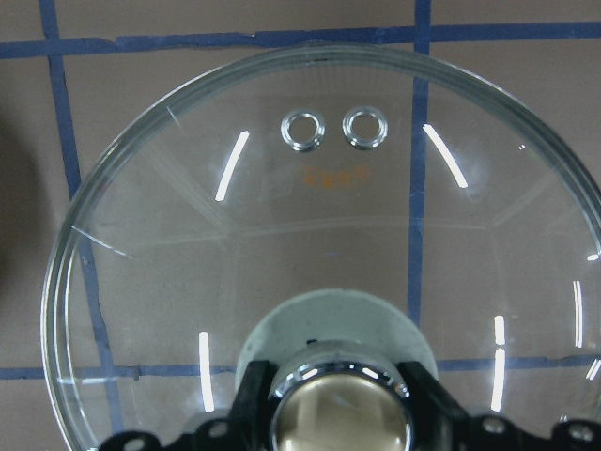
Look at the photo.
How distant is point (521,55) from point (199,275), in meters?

0.263 meters

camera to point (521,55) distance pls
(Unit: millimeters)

276 millimeters

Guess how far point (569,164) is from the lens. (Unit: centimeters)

18.9 centimeters

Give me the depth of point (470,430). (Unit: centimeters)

10.5 centimeters

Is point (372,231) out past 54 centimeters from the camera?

No

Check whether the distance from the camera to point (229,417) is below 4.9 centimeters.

No

